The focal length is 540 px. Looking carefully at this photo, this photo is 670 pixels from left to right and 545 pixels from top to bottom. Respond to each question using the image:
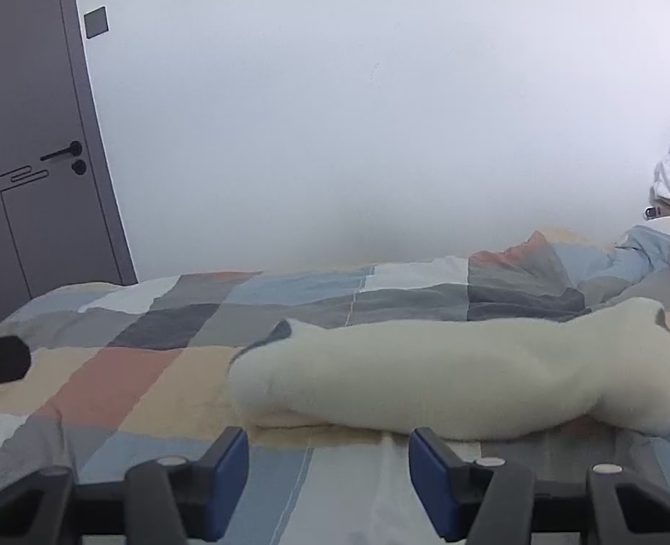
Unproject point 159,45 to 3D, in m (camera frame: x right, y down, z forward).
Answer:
(-0.523, -0.691, 1.476)

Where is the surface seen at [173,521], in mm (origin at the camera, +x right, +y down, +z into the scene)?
(-24, 36, 72)

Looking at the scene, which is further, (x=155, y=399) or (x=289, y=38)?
(x=289, y=38)

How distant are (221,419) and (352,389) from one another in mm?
180

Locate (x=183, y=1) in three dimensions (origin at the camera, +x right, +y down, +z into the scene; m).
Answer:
(-0.440, -0.806, 1.411)

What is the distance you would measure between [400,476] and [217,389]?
0.306 metres

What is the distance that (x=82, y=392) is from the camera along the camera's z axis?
29.03 inches

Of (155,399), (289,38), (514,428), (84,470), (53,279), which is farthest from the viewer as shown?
(53,279)

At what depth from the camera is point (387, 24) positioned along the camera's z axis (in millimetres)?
1323

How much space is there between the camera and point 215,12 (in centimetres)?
140.5

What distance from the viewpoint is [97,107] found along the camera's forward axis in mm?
1589

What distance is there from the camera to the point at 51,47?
5.076 ft

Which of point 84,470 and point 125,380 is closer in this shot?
point 84,470

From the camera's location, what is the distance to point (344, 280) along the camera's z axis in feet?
3.207

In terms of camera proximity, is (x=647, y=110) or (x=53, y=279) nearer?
(x=647, y=110)

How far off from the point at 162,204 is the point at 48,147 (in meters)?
0.510

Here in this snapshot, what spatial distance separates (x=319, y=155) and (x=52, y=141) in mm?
962

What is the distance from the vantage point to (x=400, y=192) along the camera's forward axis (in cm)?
146.9

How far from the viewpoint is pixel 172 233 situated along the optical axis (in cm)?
168.1

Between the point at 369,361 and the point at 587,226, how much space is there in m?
1.097

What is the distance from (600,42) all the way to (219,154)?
1.111m

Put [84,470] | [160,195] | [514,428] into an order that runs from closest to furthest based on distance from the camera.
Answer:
[514,428] < [84,470] < [160,195]

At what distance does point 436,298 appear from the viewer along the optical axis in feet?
2.637
